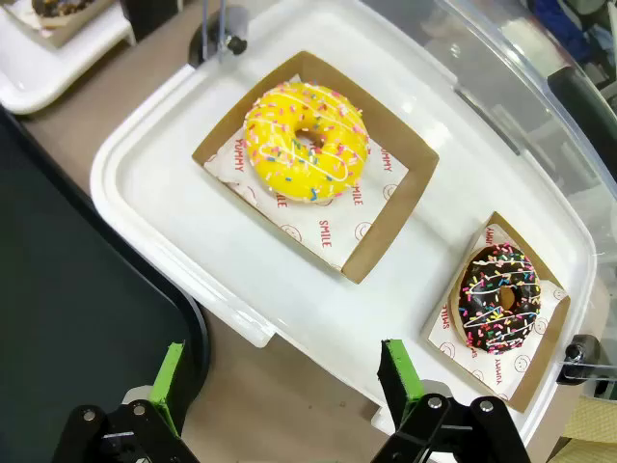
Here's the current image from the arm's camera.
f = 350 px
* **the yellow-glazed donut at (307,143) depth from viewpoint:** 25.6 cm.
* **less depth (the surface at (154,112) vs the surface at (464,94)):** The surface at (154,112).
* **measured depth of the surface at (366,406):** 25.5 cm.
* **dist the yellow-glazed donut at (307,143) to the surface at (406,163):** 9.0 cm.
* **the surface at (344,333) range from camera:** 25.5 cm.
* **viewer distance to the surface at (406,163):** 28.5 cm.
